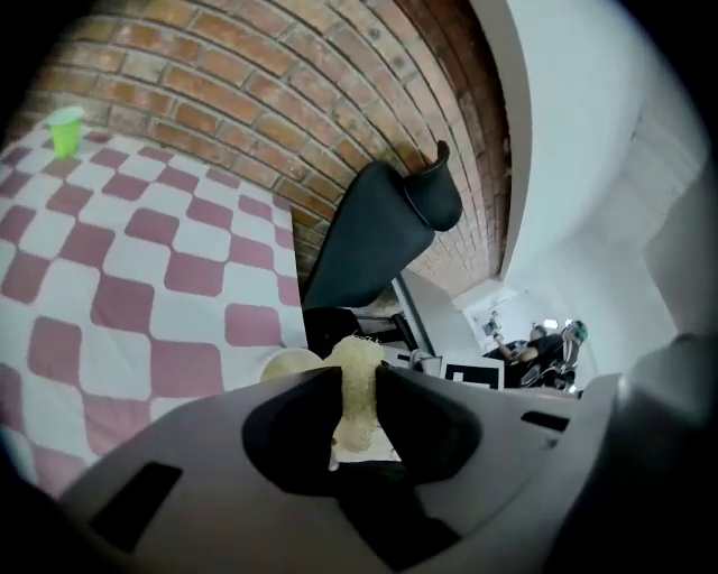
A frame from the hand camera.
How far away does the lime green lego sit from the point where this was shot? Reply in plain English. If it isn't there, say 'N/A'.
N/A

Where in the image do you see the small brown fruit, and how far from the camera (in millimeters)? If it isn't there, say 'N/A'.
N/A

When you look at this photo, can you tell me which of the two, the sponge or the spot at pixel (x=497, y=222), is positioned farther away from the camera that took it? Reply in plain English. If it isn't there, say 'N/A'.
The spot at pixel (x=497, y=222) is the farther one.

